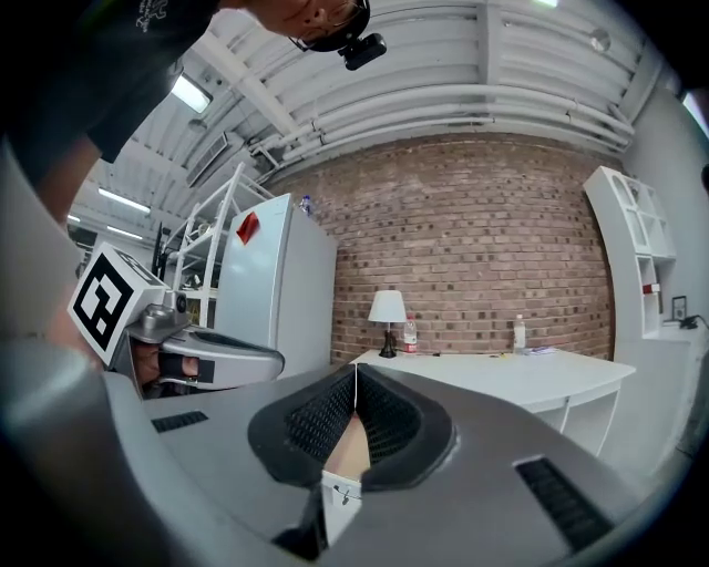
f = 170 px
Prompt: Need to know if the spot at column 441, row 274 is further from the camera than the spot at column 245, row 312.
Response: Yes.

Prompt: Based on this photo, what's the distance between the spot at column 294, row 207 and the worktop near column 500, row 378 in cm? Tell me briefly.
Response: About 114.4 cm apart.

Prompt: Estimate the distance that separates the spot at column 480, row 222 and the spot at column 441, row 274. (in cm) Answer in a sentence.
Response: My estimate is 44.6 cm.

